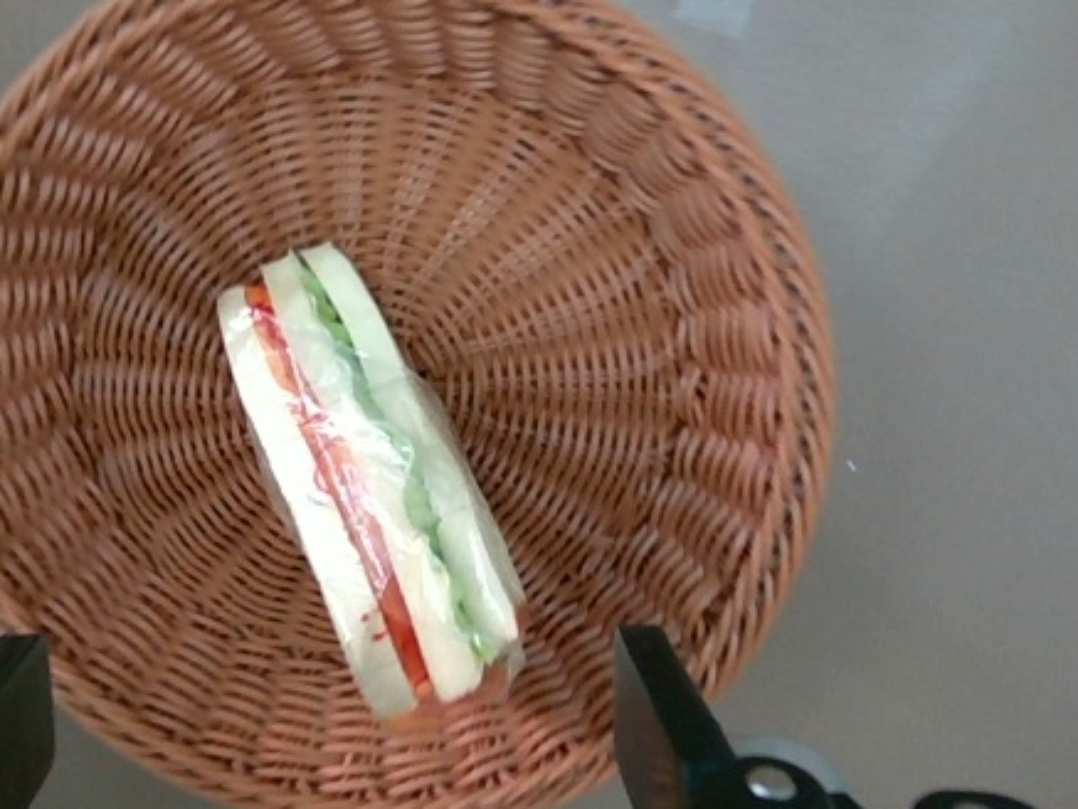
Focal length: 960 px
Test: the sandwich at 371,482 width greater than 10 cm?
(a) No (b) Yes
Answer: a
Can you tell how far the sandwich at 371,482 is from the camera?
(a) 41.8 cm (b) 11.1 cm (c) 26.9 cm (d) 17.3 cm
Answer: c
